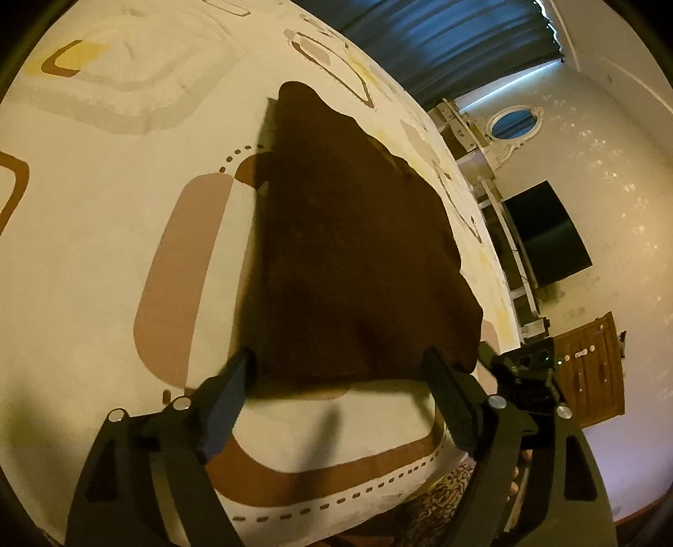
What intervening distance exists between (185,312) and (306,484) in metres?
0.101

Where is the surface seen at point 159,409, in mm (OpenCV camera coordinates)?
(-69, 49, 72)

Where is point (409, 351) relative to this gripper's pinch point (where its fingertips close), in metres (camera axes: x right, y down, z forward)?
(0.041, 0.005, 0.010)

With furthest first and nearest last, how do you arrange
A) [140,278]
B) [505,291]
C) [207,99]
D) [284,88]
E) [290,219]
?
1. [505,291]
2. [284,88]
3. [207,99]
4. [290,219]
5. [140,278]

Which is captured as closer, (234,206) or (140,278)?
(140,278)

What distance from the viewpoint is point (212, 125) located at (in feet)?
0.456

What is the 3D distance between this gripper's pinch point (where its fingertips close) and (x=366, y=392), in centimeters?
4.7

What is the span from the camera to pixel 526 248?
1.534 metres

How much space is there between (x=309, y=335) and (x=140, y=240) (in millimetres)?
89

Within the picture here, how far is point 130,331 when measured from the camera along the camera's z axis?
75mm

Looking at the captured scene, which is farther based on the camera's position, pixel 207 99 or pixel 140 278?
pixel 207 99

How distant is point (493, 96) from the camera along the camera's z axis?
2.184 meters

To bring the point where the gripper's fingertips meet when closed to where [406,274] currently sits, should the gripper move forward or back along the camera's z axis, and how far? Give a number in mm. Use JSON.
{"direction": "forward", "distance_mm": 27}

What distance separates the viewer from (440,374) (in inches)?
3.88

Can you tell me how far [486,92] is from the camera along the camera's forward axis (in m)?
2.163

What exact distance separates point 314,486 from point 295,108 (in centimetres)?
25.1

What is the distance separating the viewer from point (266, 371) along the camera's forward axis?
97mm

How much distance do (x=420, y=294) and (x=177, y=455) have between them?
0.156 m

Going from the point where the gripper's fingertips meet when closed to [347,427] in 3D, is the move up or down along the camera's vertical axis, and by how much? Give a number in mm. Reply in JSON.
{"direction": "down", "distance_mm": 50}

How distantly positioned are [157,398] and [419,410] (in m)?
0.191

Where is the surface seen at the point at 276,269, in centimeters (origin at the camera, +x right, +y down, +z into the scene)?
(-2.7, -0.5, 10.9)

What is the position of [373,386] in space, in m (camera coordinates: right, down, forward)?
(0.023, 0.070, 0.161)

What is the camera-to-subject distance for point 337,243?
5.00 inches

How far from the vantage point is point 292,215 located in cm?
12.2

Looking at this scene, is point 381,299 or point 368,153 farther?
point 368,153

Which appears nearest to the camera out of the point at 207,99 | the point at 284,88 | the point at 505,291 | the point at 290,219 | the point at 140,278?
the point at 140,278

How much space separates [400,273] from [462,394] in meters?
0.086
